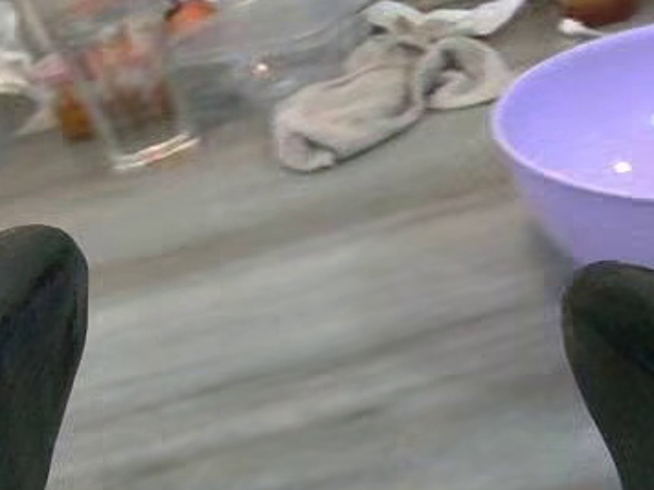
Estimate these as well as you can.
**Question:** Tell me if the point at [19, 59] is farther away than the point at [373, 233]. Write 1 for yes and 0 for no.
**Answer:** 1

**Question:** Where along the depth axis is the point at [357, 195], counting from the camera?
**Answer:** 37.4 centimetres

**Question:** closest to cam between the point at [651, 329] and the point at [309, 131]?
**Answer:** The point at [651, 329]

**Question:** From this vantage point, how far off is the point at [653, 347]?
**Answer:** 8.4 centimetres

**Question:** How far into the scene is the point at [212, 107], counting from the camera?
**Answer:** 51.2 centimetres

